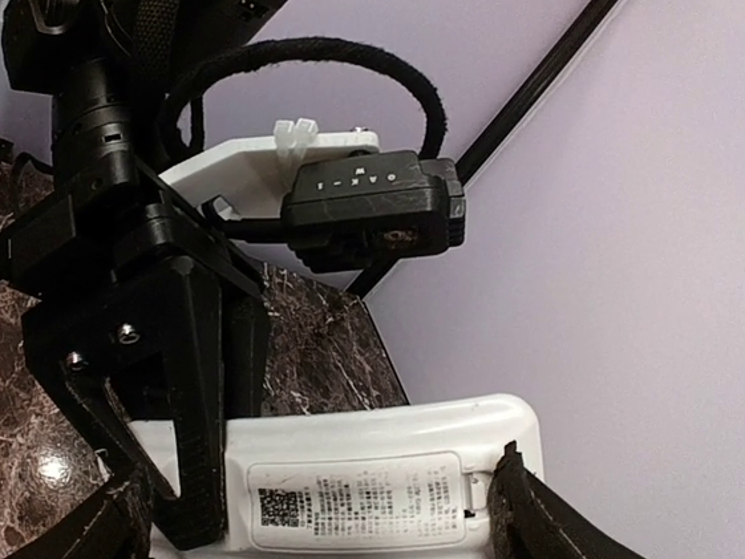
### Compute the lateral displacement of the QR code at (283, 506) from the center of the fingertips. Answer in inches.
0.4 inches to the left.

### Tell me the distance from the viewpoint to the QR code at (283, 506). Answer in inches.
4.2 inches.

